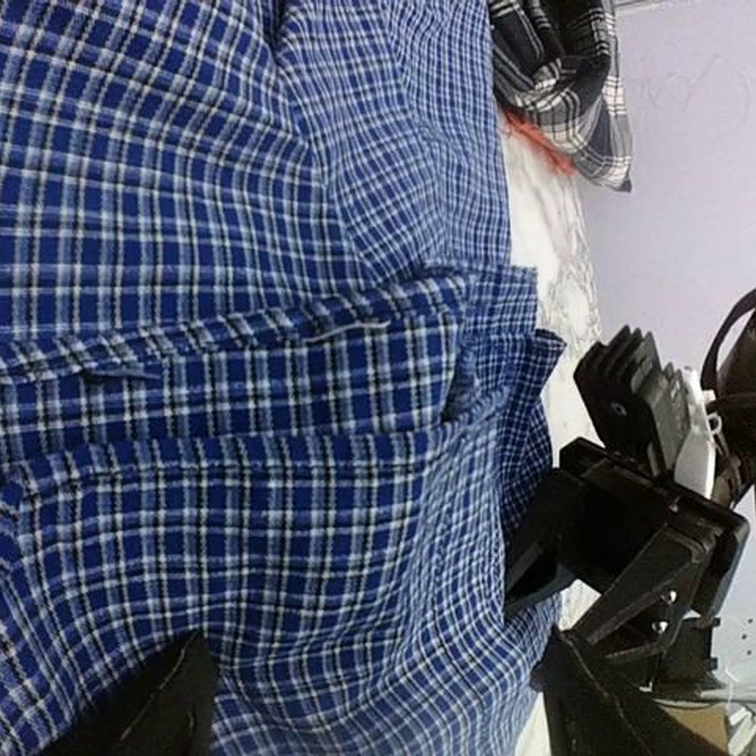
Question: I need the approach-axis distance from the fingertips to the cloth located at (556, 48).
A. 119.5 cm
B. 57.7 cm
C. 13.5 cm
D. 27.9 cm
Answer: D

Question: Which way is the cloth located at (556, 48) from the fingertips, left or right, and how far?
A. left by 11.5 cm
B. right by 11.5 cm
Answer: B

